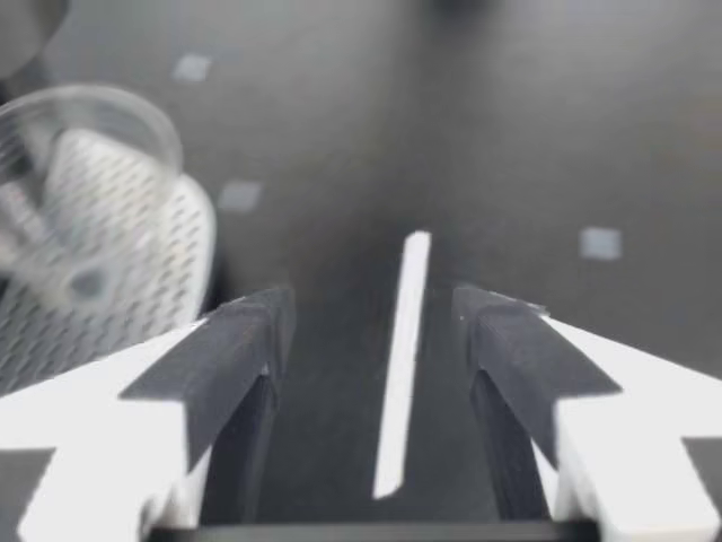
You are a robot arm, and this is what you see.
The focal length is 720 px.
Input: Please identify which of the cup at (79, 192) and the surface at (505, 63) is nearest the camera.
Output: cup at (79, 192)
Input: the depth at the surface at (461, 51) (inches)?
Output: 19.1
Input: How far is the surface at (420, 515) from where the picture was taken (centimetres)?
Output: 33.7
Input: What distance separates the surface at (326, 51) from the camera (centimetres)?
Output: 47.9
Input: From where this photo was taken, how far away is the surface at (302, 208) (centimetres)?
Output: 41.8
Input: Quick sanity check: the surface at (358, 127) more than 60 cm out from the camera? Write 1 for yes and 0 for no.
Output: 0
